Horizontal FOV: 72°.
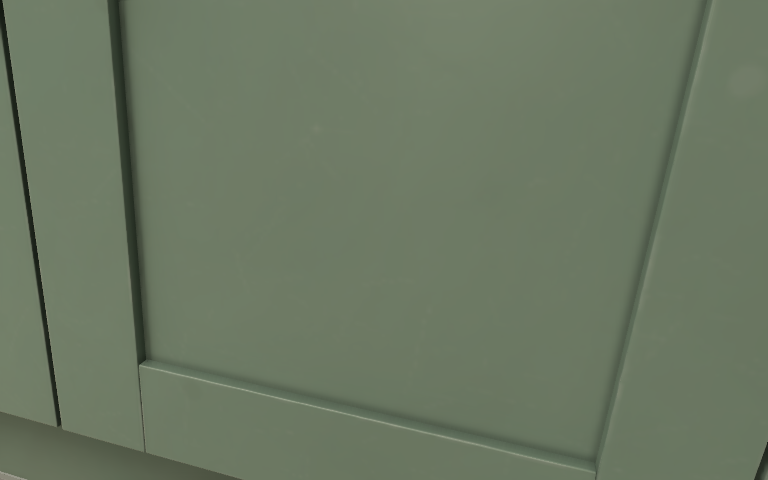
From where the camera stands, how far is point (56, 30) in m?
0.29

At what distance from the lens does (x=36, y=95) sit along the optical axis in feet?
1.00

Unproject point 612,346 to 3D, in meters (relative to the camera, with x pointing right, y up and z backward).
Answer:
(0.115, -0.054, -0.266)

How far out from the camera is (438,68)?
24.9 cm

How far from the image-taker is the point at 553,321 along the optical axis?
270 millimetres

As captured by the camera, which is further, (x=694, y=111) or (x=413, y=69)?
(x=413, y=69)

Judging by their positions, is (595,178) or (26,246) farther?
(26,246)

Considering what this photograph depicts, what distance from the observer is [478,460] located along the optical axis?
296 millimetres

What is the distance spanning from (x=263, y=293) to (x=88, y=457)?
1.012 feet

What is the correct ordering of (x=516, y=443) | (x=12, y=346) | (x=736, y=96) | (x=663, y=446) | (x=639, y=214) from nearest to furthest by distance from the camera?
(x=736, y=96)
(x=639, y=214)
(x=663, y=446)
(x=516, y=443)
(x=12, y=346)

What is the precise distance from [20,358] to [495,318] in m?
0.33

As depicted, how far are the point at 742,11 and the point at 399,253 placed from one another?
180 mm

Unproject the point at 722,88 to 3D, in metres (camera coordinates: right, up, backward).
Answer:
(0.138, 0.062, -0.215)

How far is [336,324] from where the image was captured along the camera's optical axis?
30.4 centimetres

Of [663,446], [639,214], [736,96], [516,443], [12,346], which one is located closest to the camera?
[736,96]

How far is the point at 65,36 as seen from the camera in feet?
0.94

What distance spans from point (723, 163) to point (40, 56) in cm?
35.1

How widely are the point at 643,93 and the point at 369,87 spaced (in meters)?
0.12

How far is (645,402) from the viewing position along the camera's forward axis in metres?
0.26

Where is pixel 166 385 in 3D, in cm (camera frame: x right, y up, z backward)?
(-14.1, -9.4, -34.2)

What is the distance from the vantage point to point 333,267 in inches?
11.58

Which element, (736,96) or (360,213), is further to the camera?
(360,213)

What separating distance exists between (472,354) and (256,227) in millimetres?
140
